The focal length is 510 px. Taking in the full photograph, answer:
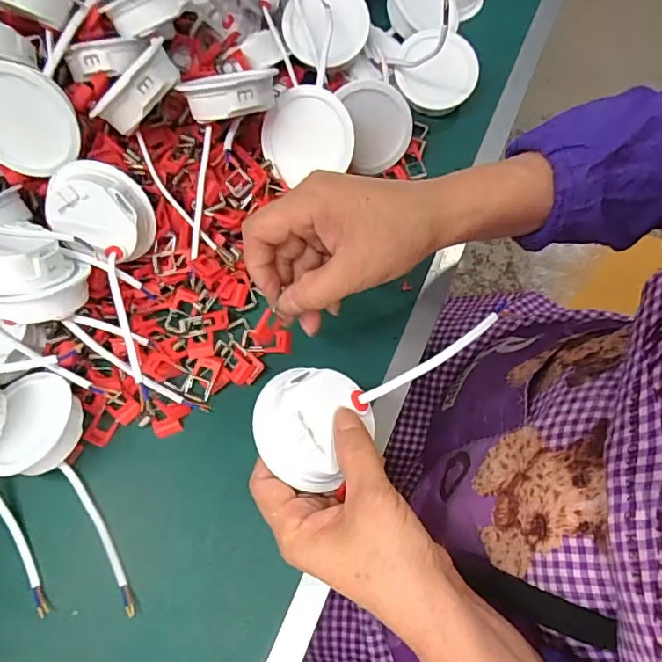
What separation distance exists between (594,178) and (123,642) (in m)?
0.40

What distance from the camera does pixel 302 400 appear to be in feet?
0.91

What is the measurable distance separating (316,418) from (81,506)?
0.19 metres

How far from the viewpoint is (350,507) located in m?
0.24

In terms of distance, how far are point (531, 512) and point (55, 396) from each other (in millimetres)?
326

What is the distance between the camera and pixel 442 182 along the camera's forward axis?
1.044ft

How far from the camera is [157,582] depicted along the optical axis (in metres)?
0.33

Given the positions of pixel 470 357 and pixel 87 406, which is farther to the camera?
pixel 470 357

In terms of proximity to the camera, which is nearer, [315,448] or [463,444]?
[315,448]

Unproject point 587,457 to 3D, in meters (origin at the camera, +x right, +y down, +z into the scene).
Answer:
(0.158, 0.079, 0.295)

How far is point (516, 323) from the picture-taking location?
49.6 centimetres

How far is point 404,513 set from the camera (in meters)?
0.24

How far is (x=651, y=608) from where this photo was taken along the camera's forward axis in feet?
0.65

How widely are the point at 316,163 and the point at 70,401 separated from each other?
0.25 m

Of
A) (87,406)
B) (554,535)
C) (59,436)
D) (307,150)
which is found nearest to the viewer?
(554,535)

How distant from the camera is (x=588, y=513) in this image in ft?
0.92

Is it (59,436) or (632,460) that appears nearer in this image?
(632,460)

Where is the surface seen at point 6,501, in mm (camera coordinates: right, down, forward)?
(-213, 117, 347)

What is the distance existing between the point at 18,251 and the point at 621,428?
36.9 centimetres

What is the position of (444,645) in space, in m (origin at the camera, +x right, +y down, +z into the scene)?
(0.053, 0.147, 0.217)

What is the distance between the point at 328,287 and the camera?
0.30 meters

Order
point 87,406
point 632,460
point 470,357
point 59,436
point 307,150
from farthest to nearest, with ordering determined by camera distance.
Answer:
1. point 470,357
2. point 307,150
3. point 87,406
4. point 59,436
5. point 632,460

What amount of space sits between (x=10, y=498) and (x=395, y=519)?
269mm
